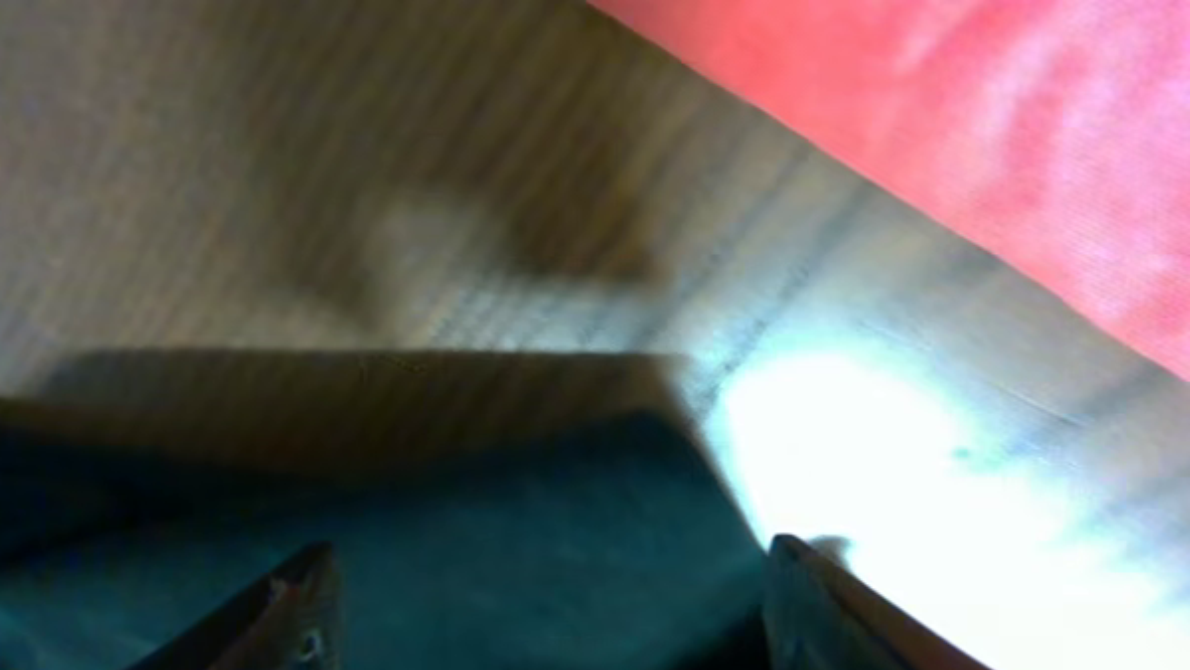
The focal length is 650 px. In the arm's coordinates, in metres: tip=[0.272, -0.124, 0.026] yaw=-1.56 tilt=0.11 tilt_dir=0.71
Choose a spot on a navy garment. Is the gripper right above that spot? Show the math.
Navy garment: at (551, 569)
Spot straight below the gripper: (556, 511)
Offset right in the image ~ -0.001 m
Offset up in the image ~ -0.012 m
Image right, in the arm's axes = (cos(yaw), sin(yaw)) = (cos(-1.56), sin(-1.56)) = (0.011, -1.000)
Image up, in the arm's axes = (-sin(yaw), cos(yaw)) = (1.000, 0.011)
Move = offset right * image right + offset up * image up = -0.001 * (0.011, -1.000) + (-0.012) * (1.000, 0.011) = (-0.012, 0.001) m
Target = tip + move = (0.272, -0.124) + (-0.012, 0.001) = (0.260, -0.123) m
Length of the move = sqrt((-0.012)**2 + 0.001**2) = 0.012 m
Lined up (within 0.02 m)? 0.012 < 0.02, so yes
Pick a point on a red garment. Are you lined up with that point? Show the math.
Red garment: at (1002, 106)
Spot straight below the gripper: (556, 511)
Offset right in the image ~ 0.068 m
Offset up in the image ~ 0.068 m
Image right, in the arm's axes = (cos(yaw), sin(yaw)) = (cos(-1.56), sin(-1.56)) = (0.011, -1.000)
Image up, in the arm's axes = (-sin(yaw), cos(yaw)) = (1.000, 0.011)
Move = offset right * image right + offset up * image up = 0.068 * (0.011, -1.000) + 0.068 * (1.000, 0.011) = (0.069, -0.067) m
Target = tip + move = (0.272, -0.124) + (0.069, -0.067) = (0.341, -0.191) m
Length of the move = sqrt(0.069**2 + (-0.067)**2) = 0.096 m
Lined up (within 0.02 m)? 0.096 >= 0.02, so no
